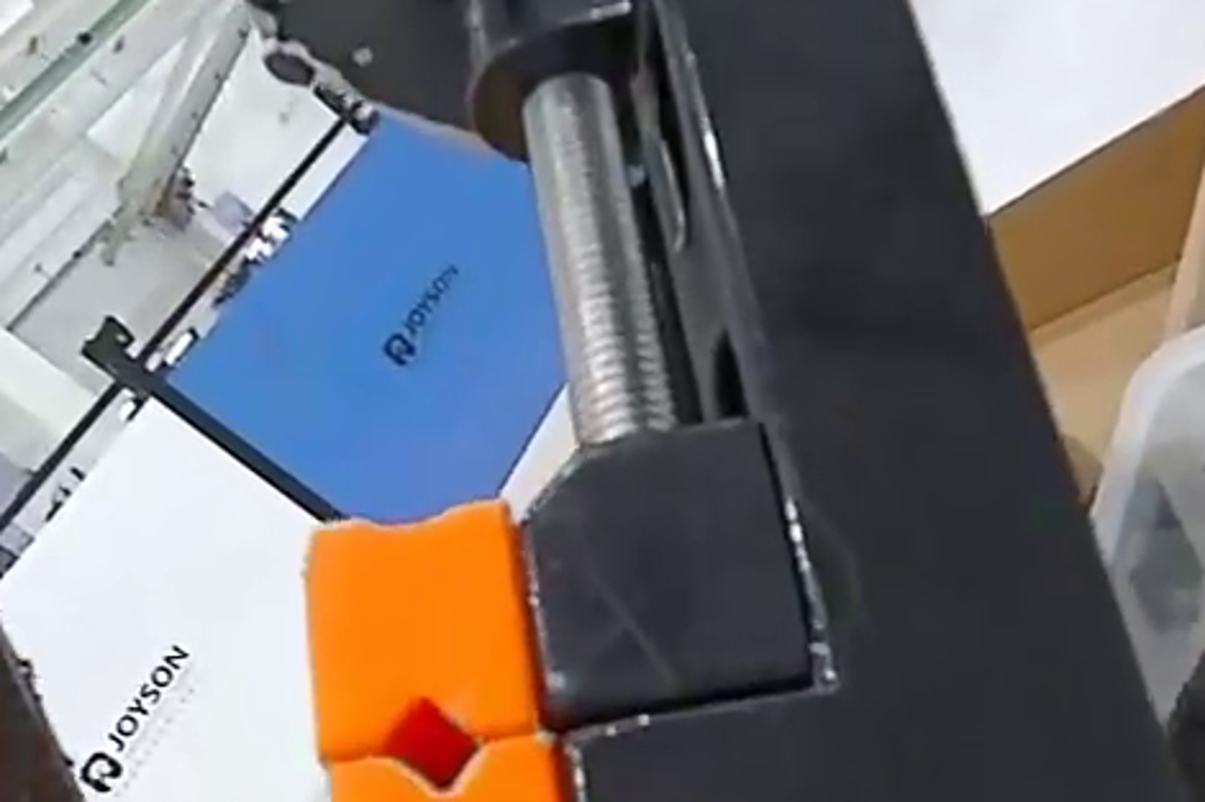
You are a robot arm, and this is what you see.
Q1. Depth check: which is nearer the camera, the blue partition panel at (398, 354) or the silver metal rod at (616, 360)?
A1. The silver metal rod is nearer.

